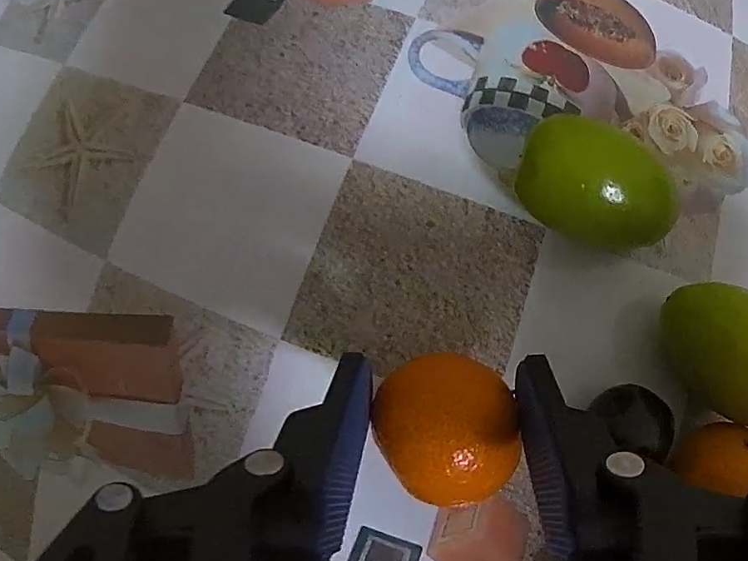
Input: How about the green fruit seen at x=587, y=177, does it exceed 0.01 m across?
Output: Yes
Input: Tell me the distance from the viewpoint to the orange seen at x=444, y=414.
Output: Close to 10.8 cm.
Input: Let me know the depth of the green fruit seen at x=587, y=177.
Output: Around 13.7 cm.
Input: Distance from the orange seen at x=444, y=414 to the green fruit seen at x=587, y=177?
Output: Roughly 7.4 cm.
